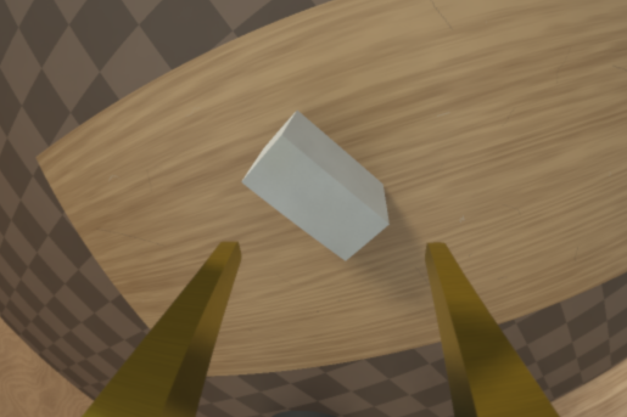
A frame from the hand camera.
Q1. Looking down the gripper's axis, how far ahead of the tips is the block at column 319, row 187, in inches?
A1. 1.2 in

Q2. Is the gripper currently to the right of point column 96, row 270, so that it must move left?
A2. yes

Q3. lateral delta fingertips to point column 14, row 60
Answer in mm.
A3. left by 226 mm

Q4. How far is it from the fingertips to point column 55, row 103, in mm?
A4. 204 mm

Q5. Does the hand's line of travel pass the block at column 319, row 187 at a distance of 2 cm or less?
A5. yes

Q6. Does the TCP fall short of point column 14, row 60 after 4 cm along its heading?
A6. yes

